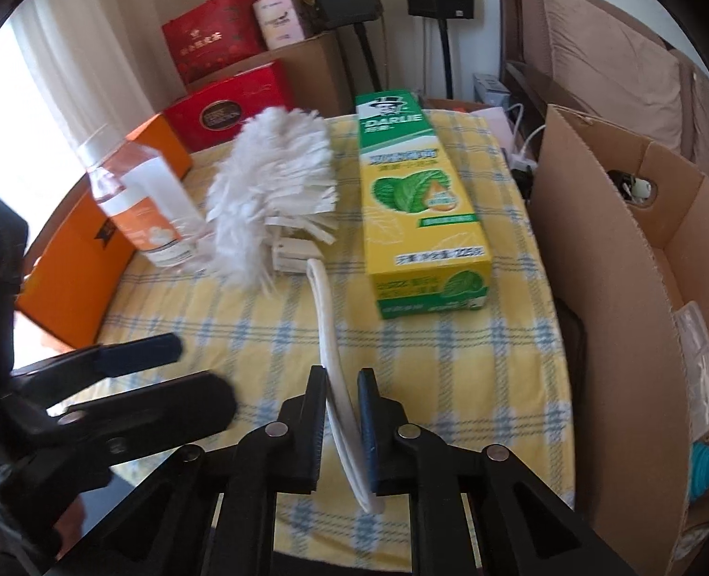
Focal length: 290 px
(1) Report the depth value at the duster. Give it in mm. Digits only.
Solution: 153
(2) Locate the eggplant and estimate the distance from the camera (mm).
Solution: Not visible.
(3) Do you have the Darlie toothpaste box in sight? Answer yes or no.
Solution: Yes.
(4) How much distance separates the camera from the surface at <457, 420>? Give it in mm. Digits only.
Solution: 114
(5) Distance of the surface at <520, 428> from the lens? Give it in mm. Digits only.
Solution: 104
(6) Range to the checked table at <442, 363>? Give it in mm. Digits only.
Solution: 131
